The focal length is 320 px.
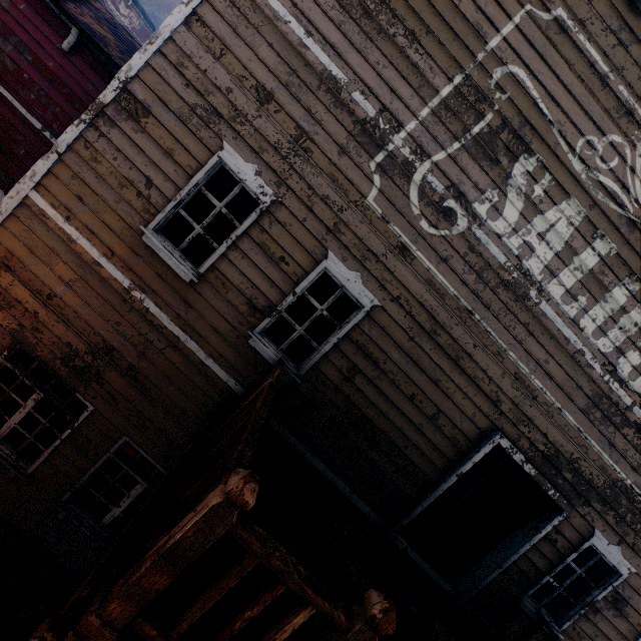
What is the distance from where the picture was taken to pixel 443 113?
4309mm

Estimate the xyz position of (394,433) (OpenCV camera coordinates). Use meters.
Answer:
(1.11, 1.69, 4.81)

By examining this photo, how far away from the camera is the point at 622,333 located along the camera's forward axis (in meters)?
4.72

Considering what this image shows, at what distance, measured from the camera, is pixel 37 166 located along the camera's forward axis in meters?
4.26

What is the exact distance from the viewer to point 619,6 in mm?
4195

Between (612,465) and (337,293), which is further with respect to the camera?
(612,465)

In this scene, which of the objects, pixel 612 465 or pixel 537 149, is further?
pixel 612 465

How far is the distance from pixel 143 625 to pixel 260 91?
17.2ft

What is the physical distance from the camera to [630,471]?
497cm

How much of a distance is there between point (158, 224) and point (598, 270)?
20.5ft

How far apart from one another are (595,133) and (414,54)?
2.70m

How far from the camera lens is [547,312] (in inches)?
183

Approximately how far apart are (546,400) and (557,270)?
192 centimetres

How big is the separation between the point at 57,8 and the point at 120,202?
5.75 m

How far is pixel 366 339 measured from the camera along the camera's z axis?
15.2 ft

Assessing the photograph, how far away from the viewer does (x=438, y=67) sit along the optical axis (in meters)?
4.25

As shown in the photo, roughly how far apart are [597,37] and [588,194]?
200 centimetres

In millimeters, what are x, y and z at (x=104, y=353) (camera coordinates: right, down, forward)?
(-3094, 467, 4594)

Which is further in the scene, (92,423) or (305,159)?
(92,423)

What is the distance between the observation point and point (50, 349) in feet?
14.9

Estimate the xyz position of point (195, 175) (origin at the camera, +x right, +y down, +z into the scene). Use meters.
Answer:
(-1.67, -1.94, 4.29)
